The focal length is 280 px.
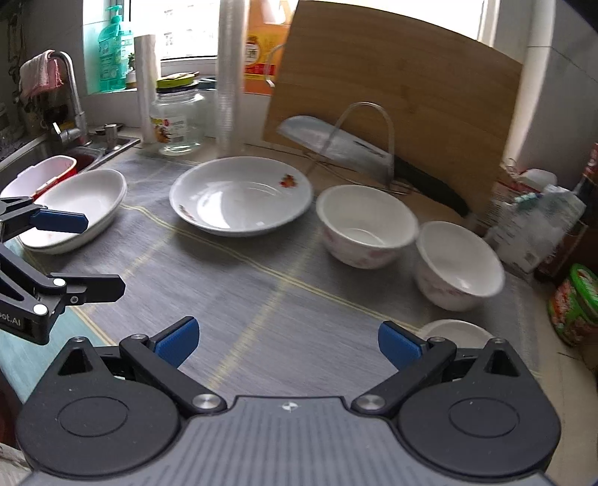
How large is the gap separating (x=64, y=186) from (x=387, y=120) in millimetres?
502

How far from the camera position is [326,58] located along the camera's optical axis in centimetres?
32.4

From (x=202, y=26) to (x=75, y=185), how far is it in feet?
1.723

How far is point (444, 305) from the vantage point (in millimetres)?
253

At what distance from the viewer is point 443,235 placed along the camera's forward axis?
0.293 meters

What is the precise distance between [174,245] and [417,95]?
1.213ft

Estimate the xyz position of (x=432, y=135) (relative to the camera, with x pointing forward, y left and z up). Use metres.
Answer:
(0.316, -0.193, 0.164)

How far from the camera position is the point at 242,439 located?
0.041 m

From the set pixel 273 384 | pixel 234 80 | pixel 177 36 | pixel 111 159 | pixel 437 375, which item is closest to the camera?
pixel 437 375

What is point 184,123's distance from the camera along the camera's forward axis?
1.439 feet

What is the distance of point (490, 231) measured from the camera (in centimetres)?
34.6

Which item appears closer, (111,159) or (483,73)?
(483,73)

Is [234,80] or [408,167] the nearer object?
[408,167]

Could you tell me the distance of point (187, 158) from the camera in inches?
18.41

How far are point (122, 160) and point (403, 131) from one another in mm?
503

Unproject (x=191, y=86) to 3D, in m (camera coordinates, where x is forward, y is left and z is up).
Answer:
(0.414, 0.179, 0.310)

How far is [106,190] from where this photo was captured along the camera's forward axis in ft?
1.172

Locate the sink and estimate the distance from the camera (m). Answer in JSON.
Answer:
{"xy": [83, 154], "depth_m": 0.511}
